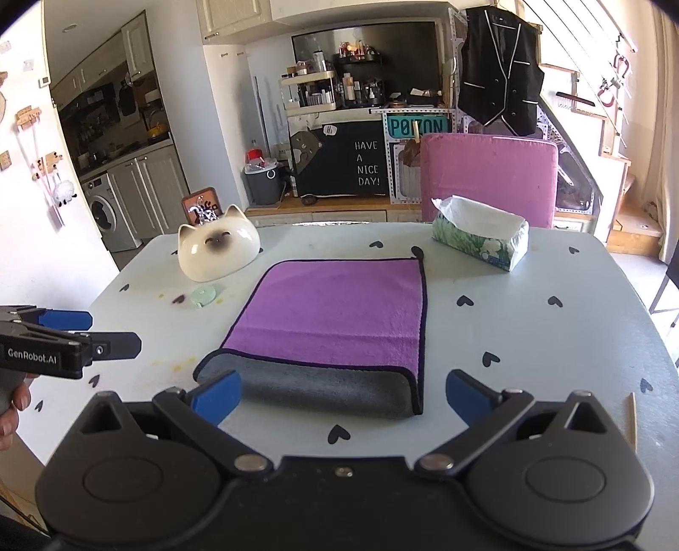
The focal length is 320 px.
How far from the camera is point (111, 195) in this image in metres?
2.158

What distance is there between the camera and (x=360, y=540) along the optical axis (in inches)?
1.47

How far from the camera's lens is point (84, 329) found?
22.5 cm

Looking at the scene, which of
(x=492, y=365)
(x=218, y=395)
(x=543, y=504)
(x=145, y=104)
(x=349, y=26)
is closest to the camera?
(x=543, y=504)

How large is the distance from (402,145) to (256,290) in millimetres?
1411

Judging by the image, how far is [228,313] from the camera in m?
0.513

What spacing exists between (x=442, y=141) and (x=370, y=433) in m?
1.439

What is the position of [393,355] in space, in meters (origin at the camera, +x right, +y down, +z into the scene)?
(0.061, 0.080, 0.402)

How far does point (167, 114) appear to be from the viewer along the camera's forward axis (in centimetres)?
165.5

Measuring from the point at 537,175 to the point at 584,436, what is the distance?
172.7cm

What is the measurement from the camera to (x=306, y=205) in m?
2.027

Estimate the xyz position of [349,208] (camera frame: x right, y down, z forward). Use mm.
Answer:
(23, -536, 1938)

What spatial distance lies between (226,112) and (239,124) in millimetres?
155

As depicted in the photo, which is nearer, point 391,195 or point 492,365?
point 492,365

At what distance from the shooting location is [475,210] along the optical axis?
1.715 feet

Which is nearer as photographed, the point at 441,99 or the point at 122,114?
the point at 441,99

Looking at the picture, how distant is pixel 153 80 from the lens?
159.2cm
